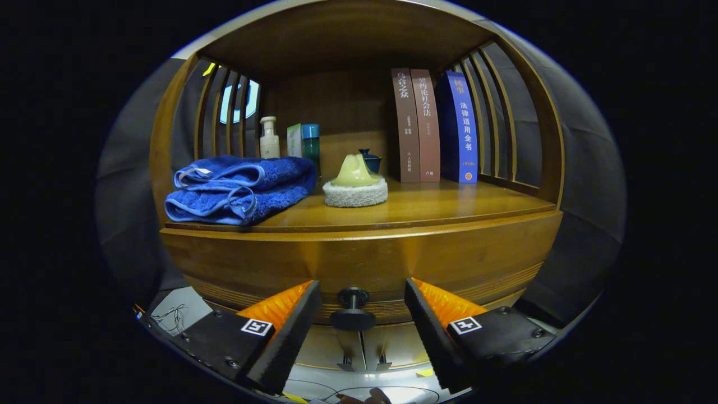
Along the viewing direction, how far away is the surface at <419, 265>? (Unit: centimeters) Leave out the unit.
12.6
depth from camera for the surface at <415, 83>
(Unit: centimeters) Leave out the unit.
24.6
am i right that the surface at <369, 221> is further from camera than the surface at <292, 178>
Nope
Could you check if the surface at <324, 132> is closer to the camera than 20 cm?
Nope
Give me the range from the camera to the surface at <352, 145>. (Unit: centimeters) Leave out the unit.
45.2
